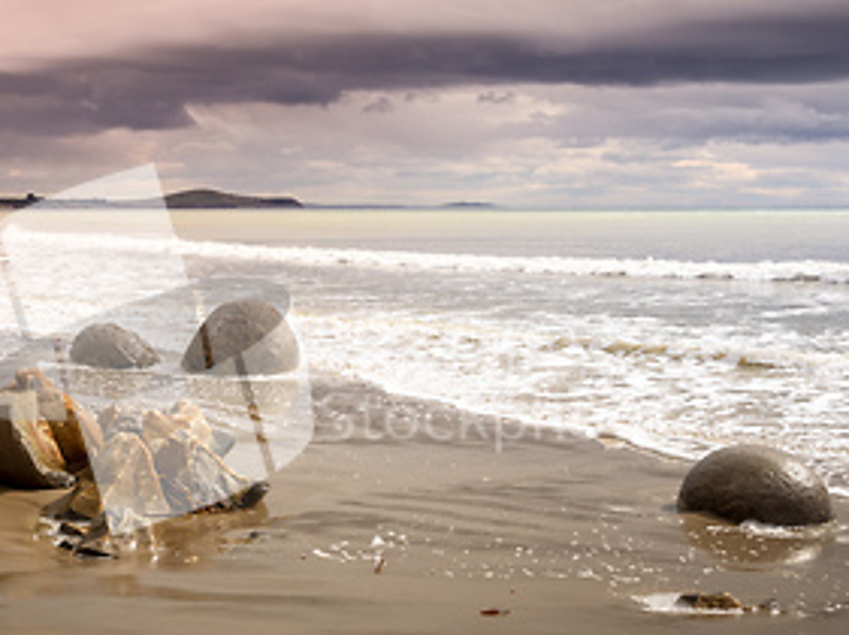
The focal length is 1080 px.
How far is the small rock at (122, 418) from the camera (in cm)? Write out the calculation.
Edge pixels: (97, 420), (140, 420)
Real span ≈ 24.2 cm
Span in pixels = 140 − 97 = 43 px
Depth = focal length × real span / span in pixels = 1080 × 24.2 / 43 = 607.8 cm
